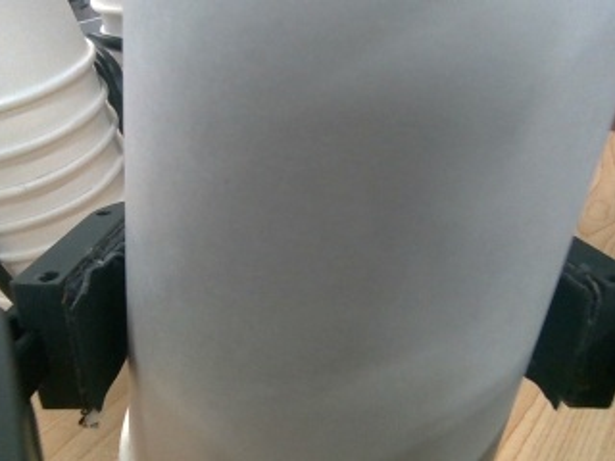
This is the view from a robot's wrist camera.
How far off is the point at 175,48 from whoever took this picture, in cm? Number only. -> 4.7
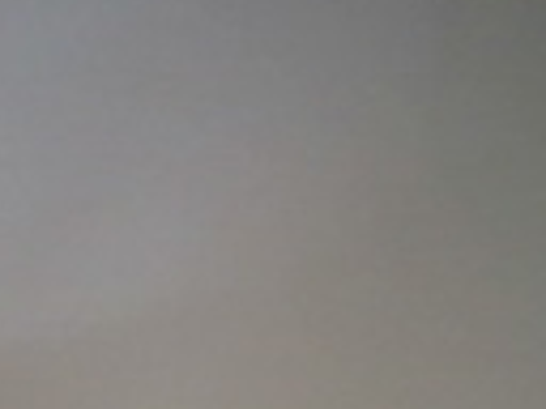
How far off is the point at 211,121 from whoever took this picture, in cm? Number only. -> 12.0
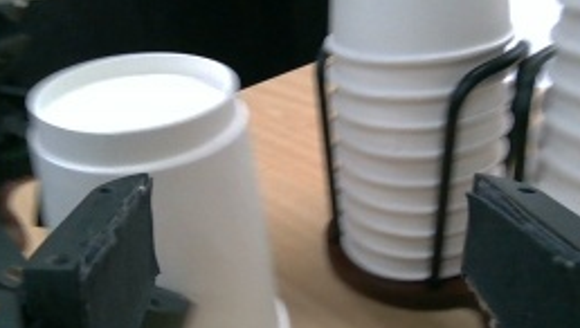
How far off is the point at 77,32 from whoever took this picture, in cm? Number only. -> 114.0
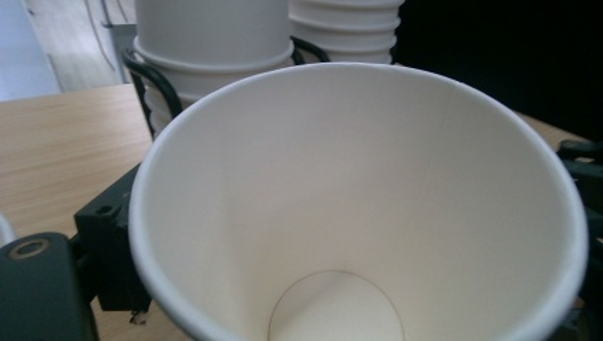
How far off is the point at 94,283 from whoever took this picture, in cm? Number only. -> 6.9
